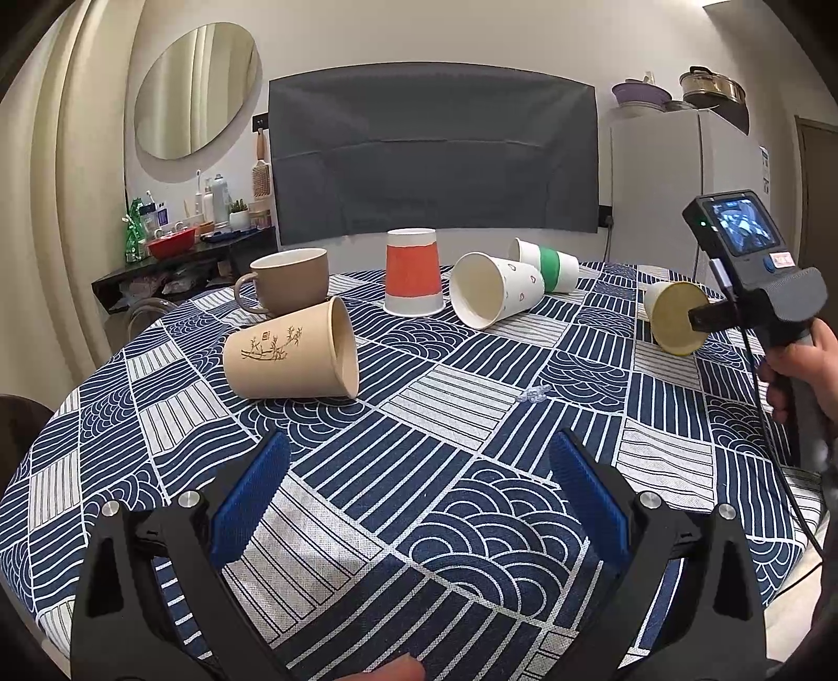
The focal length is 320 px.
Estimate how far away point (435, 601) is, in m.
0.097
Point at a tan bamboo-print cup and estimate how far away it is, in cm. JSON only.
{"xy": [293, 355], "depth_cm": 18.7}
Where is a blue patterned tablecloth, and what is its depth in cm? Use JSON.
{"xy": [471, 398], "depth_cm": 21.9}
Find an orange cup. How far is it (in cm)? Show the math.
Location: (412, 273)
Opposite edges: (386, 272), (439, 272)
Size in the image = 439 - 386 = 53 px
Actual size: about 5.8 cm
Depth = focal length * actual size / size in the image = 320 * 5.8 / 53 = 35.0 cm
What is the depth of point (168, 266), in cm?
73.1
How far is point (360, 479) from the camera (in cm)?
15.8
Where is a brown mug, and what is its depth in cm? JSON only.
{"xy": [288, 279], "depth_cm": 34.0}
